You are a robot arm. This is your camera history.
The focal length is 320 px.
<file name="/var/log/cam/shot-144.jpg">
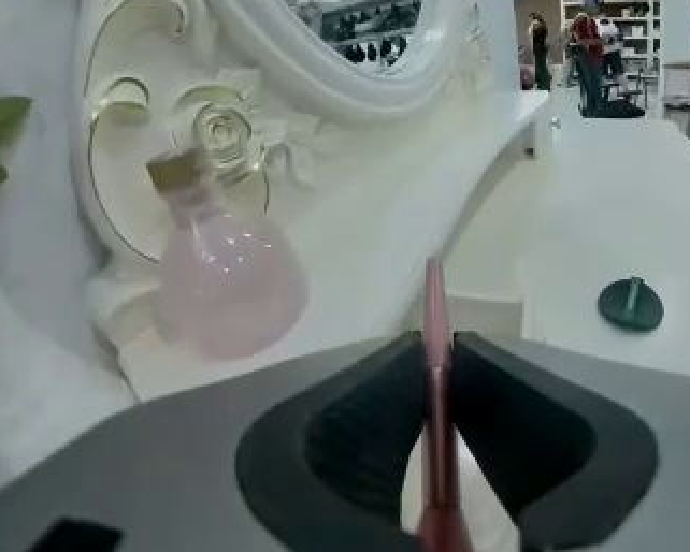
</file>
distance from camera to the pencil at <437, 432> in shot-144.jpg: 10.3 centimetres
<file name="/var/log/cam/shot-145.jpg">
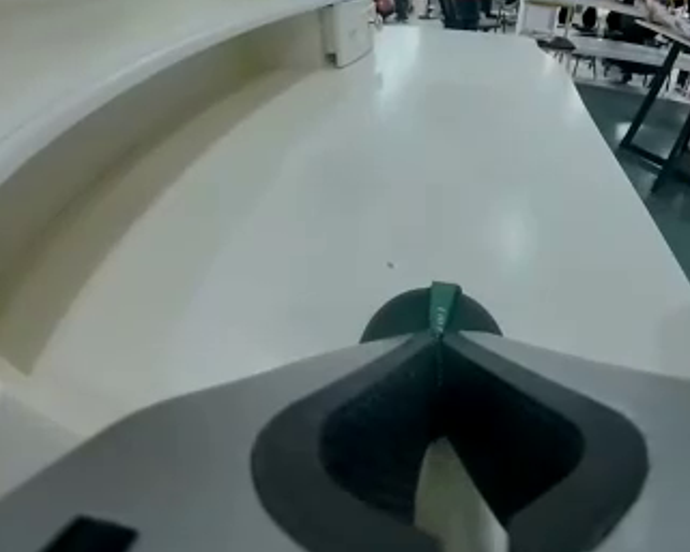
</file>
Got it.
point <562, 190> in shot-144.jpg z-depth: 36.6 centimetres
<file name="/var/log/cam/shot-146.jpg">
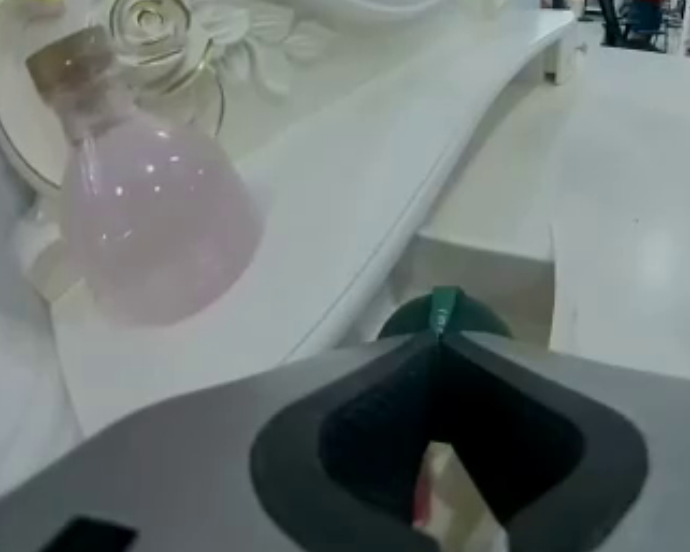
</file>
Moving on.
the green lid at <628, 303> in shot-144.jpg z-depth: 20.0 centimetres
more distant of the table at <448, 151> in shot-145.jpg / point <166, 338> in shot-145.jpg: The table at <448, 151> in shot-145.jpg
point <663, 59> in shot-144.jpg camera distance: 121.2 centimetres
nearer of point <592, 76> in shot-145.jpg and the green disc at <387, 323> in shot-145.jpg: The green disc at <387, 323> in shot-145.jpg
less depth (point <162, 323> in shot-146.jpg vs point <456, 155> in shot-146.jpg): Point <162, 323> in shot-146.jpg
